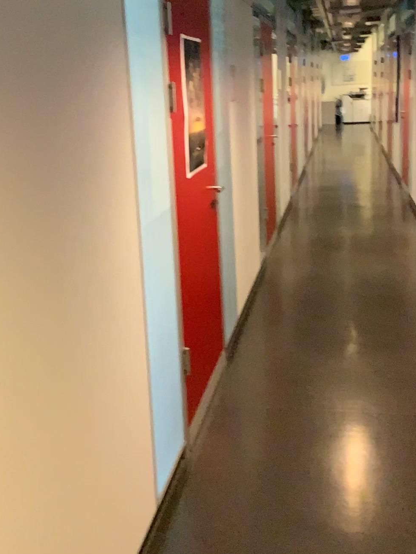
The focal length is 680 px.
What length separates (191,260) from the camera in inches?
129

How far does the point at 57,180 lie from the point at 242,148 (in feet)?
10.1

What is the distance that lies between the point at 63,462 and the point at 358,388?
2.17 meters

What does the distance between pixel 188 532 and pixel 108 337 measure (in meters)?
0.93

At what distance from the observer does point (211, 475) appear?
2888 mm

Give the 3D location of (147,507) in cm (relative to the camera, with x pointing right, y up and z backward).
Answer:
(-20, -75, -229)

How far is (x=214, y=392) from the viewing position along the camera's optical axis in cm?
360

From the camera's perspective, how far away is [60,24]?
1.63m

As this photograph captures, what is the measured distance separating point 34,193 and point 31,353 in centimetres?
36

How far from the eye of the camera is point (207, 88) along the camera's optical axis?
348cm

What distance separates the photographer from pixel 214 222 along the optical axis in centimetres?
353

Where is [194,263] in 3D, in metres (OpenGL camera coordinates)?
(-0.06, 0.07, -3.32)

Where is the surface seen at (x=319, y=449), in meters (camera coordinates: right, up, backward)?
(0.49, -0.75, -3.04)

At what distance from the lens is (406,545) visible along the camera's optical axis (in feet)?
7.98

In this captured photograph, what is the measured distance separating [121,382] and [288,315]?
2.68 meters

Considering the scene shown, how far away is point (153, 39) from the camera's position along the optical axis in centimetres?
255

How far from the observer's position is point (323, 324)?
445 cm
